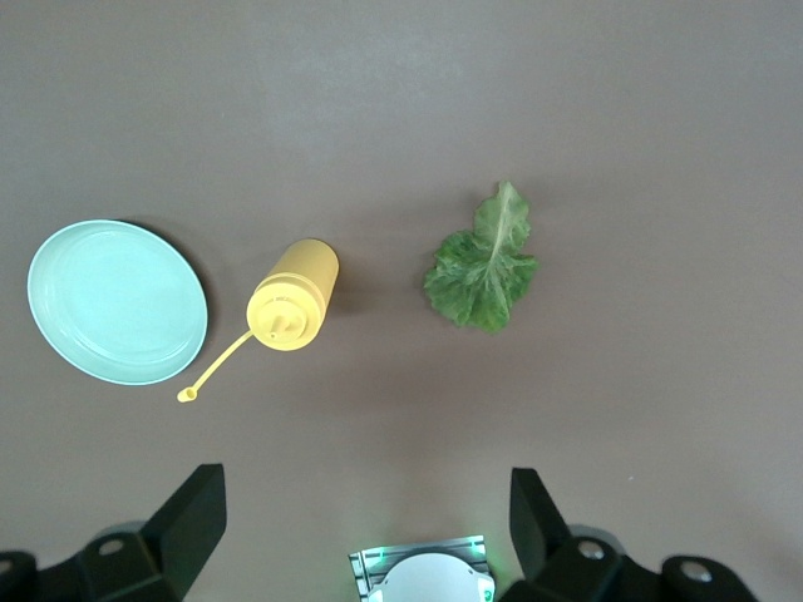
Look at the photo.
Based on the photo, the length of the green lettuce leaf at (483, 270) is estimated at 15.9 cm.
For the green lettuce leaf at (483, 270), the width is 10.7 cm.
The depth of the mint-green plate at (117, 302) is 56.2 cm.
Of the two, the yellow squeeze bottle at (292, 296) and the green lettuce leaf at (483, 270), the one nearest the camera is the yellow squeeze bottle.
